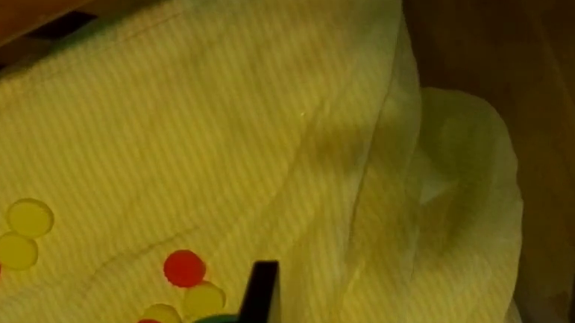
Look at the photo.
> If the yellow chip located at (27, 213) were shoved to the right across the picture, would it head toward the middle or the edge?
the middle
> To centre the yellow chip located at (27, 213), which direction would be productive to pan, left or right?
left
